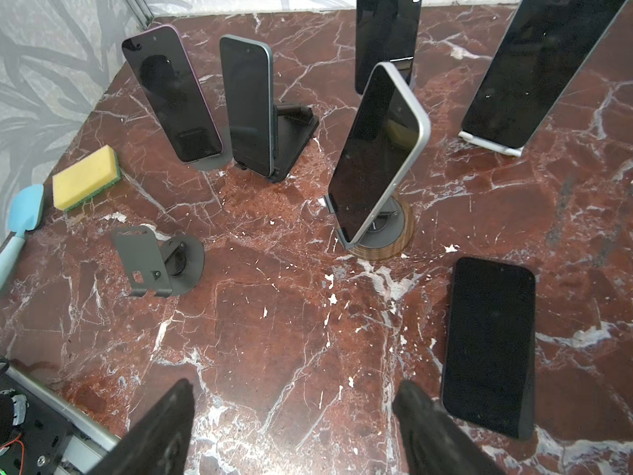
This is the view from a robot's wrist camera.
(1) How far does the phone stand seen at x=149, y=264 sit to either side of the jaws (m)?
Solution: Seen from the wrist camera, the phone stand seen at x=149, y=264 is offset from the fingertips by 0.164m left.
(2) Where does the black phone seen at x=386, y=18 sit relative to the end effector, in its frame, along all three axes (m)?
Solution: The hand-frame displacement from the fingertips to the black phone seen at x=386, y=18 is 0.117m right, 0.163m up and 0.326m forward.
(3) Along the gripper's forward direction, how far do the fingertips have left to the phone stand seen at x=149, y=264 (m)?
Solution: For the fingertips to be even with the phone stand seen at x=149, y=264, the arm must advance 0.211m.
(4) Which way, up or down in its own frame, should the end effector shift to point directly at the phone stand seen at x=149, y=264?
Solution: In the gripper's frame, the vertical direction toward the phone stand seen at x=149, y=264 is down.
